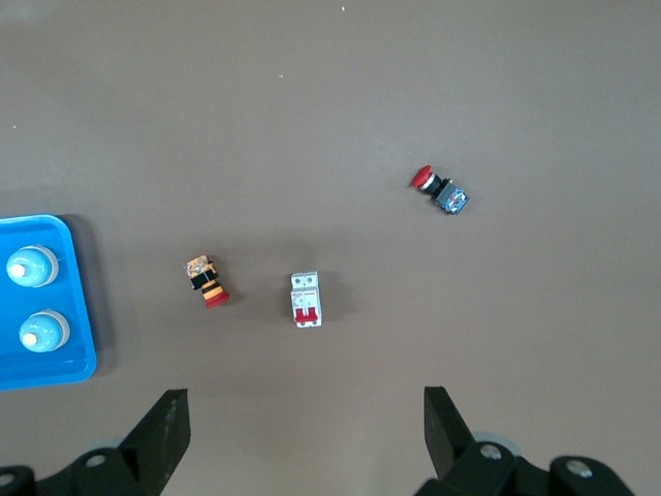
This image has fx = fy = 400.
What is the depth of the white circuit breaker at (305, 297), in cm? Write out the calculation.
Real span ≈ 7.5 cm
Edges: (303, 273), (308, 325)
Span in pixels = sqrt((308 - 303)^2 + (325 - 273)^2) = 52 px
Distance = focal length * real span / span in pixels = 400 * 7.5 / 52 = 57.7 cm
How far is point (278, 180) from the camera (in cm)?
59.9
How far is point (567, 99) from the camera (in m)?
0.576
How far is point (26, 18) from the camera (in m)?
0.571
